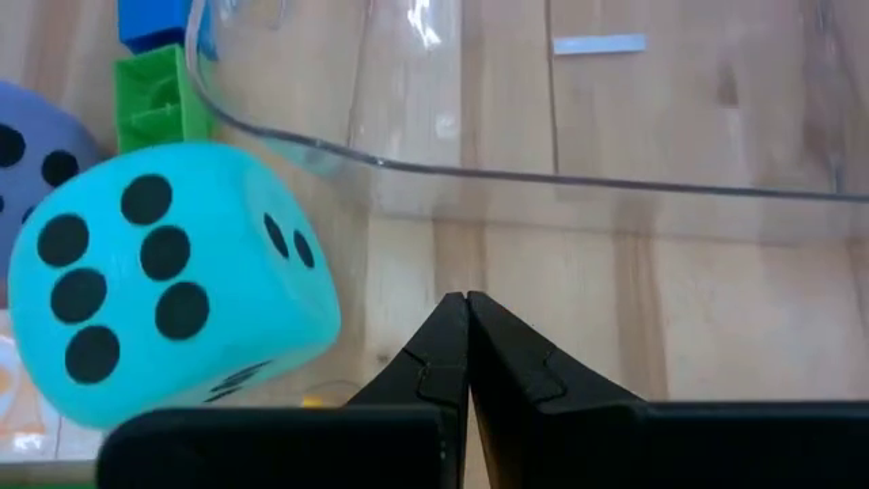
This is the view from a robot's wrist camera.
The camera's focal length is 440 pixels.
Q: left or right of the gripper, the teal die located at 162,299? Tell me briefly.
A: Left, judging by the image.
Q: How far to go forward till I'm level with the teal die located at 162,299? Tell me briefly.
A: Close to 2.0 centimetres.
